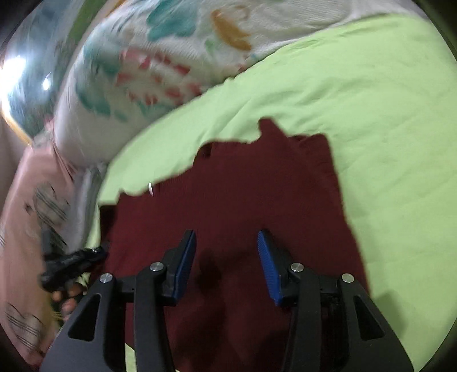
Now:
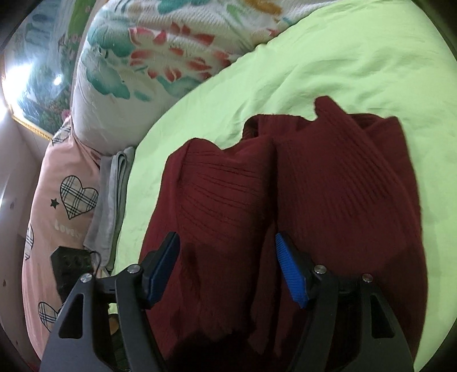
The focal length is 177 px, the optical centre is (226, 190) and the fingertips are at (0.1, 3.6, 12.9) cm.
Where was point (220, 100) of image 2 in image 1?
[186, 126]
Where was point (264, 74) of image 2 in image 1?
[226, 104]
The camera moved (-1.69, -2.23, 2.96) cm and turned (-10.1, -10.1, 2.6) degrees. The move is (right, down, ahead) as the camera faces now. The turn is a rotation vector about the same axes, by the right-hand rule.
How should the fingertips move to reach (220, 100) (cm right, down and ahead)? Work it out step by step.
In image 1: (186, 126)
Lens distortion: small
Corrected for the turn = (186, 126) rotated by (10.1, 10.1, -2.6) degrees = (212, 92)
Disparity in x = 212 - 220 = -8 px, too small to triangulate
Depth ≈ 27.0 cm
Right of the camera ≈ -1.1 cm
Down from the camera ≈ -15.0 cm
Offset = (right, down, depth) - fingertips = (-1.1, -15.0, 27.0) - (0.1, 3.6, 12.9) = (-1.2, -18.6, 14.1) cm
Would the fingertips close on that exact spot? no
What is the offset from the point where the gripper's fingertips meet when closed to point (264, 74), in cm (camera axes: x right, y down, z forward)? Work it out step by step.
In image 1: (226, 104)
Lens distortion: too large to triangulate
Depth ≈ 19.9 cm
Right of the camera ≈ 5.2 cm
Down from the camera ≈ -15.7 cm
Offset = (right, down, depth) - fingertips = (5.2, -15.7, 19.9) - (0.1, 3.6, 12.9) = (5.1, -19.3, 7.0) cm
Would the fingertips close on that exact spot? no
